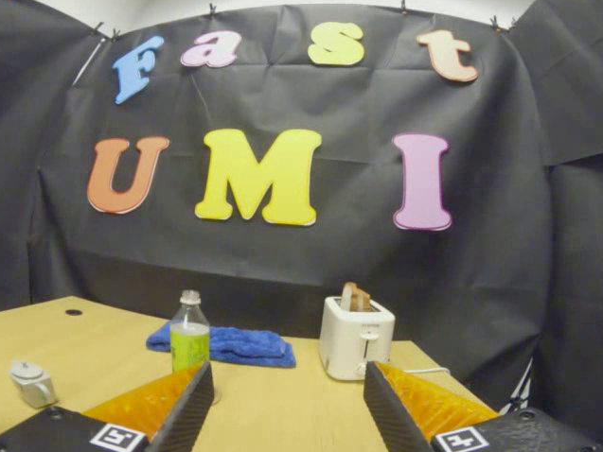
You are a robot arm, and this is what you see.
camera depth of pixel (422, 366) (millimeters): 582
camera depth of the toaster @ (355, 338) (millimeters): 515
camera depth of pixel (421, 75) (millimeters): 846
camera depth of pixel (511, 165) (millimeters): 721
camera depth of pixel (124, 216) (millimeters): 862
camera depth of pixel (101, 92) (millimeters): 1000
